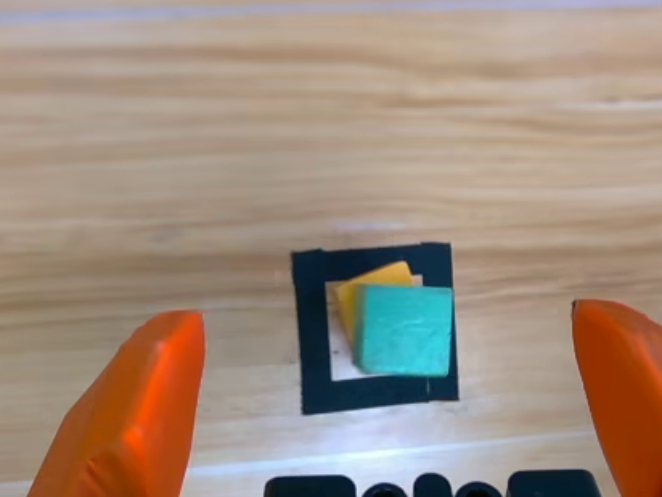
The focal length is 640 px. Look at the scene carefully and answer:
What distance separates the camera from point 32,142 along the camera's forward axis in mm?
395

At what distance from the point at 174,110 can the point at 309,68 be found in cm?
8.8

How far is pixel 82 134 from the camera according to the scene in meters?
0.397

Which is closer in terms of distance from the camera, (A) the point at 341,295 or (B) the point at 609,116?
(A) the point at 341,295

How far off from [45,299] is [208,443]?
13.3 centimetres

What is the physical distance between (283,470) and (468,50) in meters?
0.294

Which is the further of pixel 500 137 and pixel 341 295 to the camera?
pixel 500 137

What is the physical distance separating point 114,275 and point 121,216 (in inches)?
1.45

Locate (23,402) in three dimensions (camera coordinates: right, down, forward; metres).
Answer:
(-0.188, 0.095, 0.384)

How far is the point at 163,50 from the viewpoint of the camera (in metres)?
0.403

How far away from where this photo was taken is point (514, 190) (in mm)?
412

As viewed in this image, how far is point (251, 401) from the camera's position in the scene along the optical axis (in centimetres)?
39.3

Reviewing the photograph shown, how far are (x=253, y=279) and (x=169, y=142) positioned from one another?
0.099 meters

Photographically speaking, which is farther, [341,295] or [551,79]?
[551,79]

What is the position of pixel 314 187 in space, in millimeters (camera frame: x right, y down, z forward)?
(-10, -38, 404)

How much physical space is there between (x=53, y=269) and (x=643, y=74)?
400 mm

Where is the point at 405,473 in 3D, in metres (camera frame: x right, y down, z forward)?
(0.048, 0.145, 0.396)

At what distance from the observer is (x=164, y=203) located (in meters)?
0.398

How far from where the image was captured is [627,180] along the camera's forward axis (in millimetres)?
417

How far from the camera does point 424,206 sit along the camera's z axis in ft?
1.337

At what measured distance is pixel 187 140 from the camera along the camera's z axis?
40.1 cm
